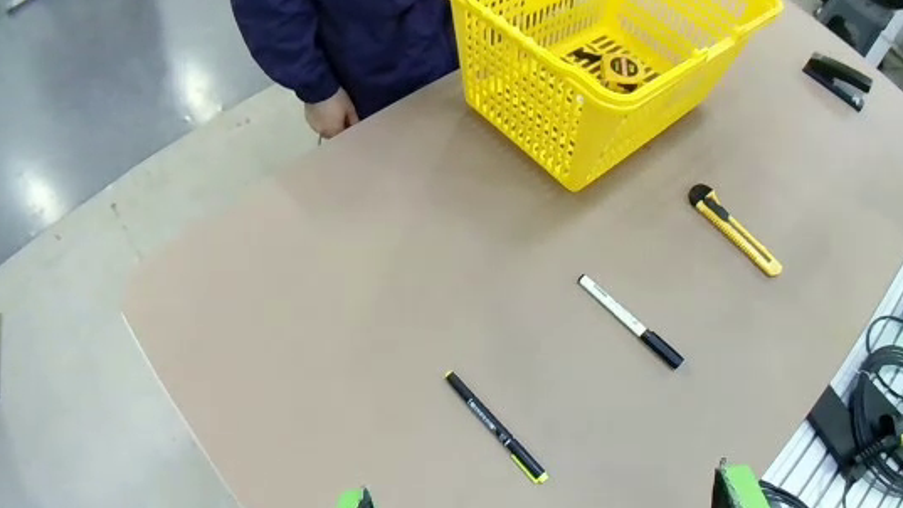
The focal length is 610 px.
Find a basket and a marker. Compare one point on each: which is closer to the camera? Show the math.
Basket: pixel (597, 29), depth: about 81.1 cm
Marker: pixel (523, 458), depth: about 53.8 cm
Depths: 53.8 < 81.1
Answer: marker
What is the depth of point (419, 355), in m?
0.574
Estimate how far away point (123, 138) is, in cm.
172.9
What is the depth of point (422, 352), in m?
0.577
